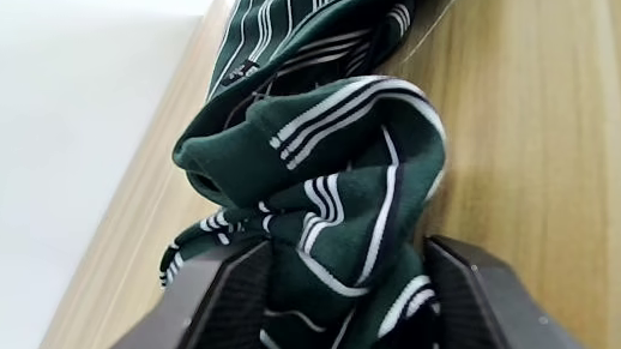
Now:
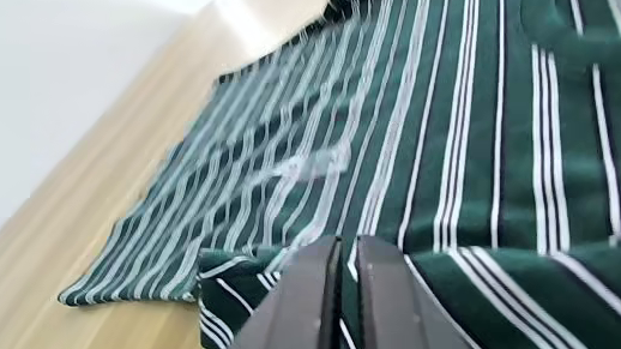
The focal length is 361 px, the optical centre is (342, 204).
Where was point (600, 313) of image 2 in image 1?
on the gripper
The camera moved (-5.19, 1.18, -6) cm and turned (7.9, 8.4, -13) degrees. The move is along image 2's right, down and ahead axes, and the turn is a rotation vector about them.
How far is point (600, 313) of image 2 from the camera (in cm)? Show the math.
Same point in image 1: it moves with the camera, so can't triangulate
Depth by eye ~ 6.8 cm
